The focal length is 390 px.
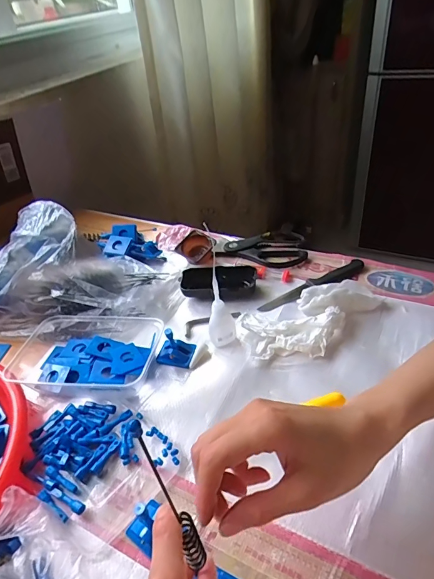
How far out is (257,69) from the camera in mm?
1383

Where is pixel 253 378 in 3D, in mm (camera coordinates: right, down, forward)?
(42, 101, 440)

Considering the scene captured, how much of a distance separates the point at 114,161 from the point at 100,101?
19.1 centimetres

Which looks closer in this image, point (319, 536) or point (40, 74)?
point (319, 536)

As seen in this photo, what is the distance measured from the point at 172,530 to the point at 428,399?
0.704 feet

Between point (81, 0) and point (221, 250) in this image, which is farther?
point (81, 0)

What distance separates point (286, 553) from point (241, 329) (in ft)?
0.816

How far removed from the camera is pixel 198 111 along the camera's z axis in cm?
119.3

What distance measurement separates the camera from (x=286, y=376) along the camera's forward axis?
1.453 ft

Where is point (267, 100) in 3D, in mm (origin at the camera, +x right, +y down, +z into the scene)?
(212, -785, 1611)

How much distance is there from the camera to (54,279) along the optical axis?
51.6 cm

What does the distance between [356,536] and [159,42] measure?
110.4cm

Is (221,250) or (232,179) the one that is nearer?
(221,250)

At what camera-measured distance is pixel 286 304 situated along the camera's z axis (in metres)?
0.537

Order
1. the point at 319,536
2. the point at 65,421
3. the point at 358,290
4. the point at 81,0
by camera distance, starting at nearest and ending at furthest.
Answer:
the point at 319,536
the point at 65,421
the point at 358,290
the point at 81,0

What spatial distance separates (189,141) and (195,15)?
0.329 m

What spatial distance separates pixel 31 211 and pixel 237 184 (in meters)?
1.144

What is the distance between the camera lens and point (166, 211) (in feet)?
4.534

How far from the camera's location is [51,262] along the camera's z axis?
1.649ft

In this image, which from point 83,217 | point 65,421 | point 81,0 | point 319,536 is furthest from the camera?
point 81,0

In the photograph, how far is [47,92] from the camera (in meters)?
0.817

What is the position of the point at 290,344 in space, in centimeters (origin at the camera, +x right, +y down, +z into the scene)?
(8.7, 6.5, 45.6)

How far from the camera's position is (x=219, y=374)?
45.1 cm
